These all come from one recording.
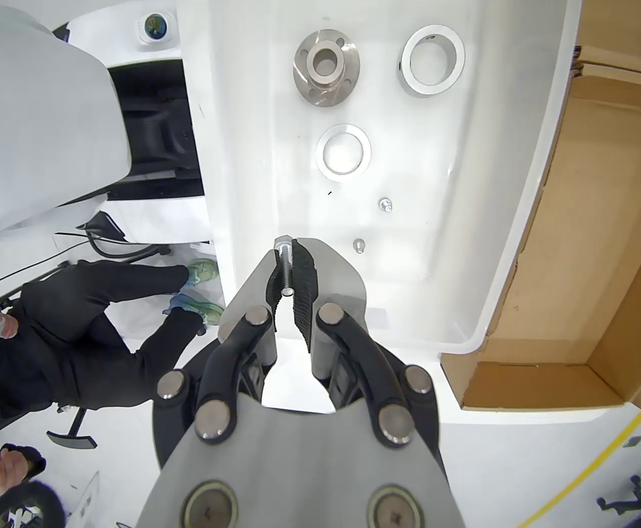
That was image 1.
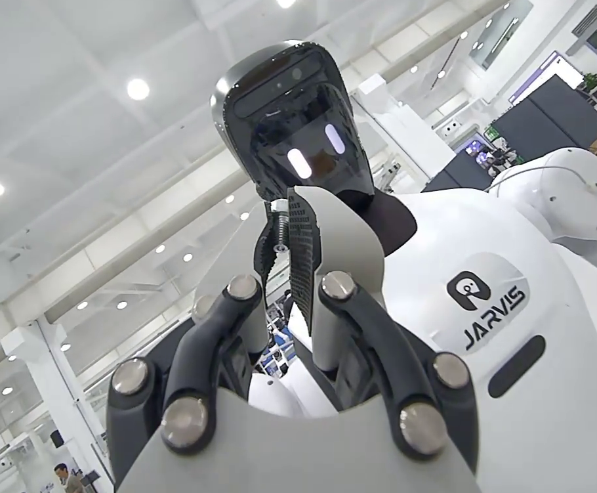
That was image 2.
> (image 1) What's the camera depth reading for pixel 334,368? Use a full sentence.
The z-distance from the camera to pixel 334,368 is 3.5 inches.
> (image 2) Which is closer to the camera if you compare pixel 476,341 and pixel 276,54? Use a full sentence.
Pixel 476,341 and pixel 276,54 differ in depth, and the closer of them is pixel 476,341.
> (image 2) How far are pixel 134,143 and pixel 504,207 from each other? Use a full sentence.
The actual distance between pixel 134,143 and pixel 504,207 is close to 164.2 inches.
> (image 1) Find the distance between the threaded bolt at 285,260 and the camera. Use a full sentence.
The threaded bolt at 285,260 appears at a camera distance of 4.8 inches.
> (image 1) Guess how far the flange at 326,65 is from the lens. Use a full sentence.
The flange at 326,65 appears at a camera distance of 7.1 inches.
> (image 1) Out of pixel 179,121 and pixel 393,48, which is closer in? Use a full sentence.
Between pixel 179,121 and pixel 393,48, the one more in the foreground is pixel 393,48.
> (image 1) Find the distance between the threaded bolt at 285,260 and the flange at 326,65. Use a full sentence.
The distance of the threaded bolt at 285,260 from the flange at 326,65 is about 6.6 inches.
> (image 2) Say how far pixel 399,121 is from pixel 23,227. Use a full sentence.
Taking depth into account, pixel 399,121 and pixel 23,227 are 199.1 inches apart.
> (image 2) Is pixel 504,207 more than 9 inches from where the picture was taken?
yes
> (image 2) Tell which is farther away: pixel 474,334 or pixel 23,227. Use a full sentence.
Between pixel 474,334 and pixel 23,227, the object deeper in the scene is pixel 23,227.
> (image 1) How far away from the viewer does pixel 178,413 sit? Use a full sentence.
The camera is separated from pixel 178,413 by 2.4 inches.
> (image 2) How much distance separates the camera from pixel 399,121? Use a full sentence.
From where the picture was taken, pixel 399,121 is about 174.3 inches away.
